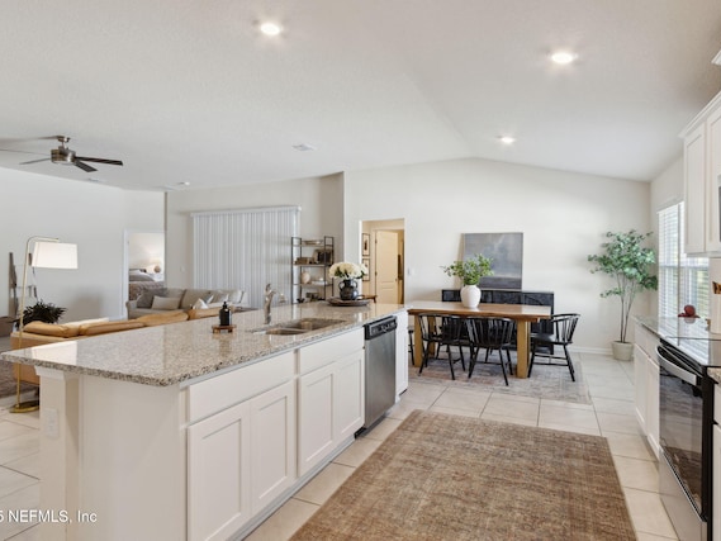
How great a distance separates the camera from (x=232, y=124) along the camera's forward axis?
485 centimetres

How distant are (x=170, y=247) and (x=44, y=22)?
6870 mm

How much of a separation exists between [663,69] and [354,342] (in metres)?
2.60

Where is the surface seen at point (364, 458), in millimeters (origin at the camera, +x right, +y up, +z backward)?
(25, -1218, -2779)

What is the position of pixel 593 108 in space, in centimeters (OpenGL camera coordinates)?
(191, 133, -350)

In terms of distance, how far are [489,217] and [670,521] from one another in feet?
16.1

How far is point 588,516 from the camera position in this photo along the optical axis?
215 cm

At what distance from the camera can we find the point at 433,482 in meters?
2.47

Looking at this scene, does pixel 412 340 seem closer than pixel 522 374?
No

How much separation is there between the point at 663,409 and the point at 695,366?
0.61 meters

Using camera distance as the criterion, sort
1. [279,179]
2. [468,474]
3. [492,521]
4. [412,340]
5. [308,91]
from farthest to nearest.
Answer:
1. [279,179]
2. [412,340]
3. [308,91]
4. [468,474]
5. [492,521]

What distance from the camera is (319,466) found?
8.51ft

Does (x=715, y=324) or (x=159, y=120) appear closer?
(x=715, y=324)

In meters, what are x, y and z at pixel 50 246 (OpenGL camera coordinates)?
(-2.59, 0.20, -3.58)

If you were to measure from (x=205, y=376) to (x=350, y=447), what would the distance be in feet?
5.18

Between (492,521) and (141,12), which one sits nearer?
(492,521)

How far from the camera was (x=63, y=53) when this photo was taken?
3.20 meters

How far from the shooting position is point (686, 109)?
320cm

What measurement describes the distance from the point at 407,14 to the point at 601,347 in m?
5.28

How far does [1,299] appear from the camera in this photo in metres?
7.28

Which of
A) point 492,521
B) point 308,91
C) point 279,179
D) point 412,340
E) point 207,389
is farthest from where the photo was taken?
point 279,179

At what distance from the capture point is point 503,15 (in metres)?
2.41

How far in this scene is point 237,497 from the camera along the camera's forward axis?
1835mm
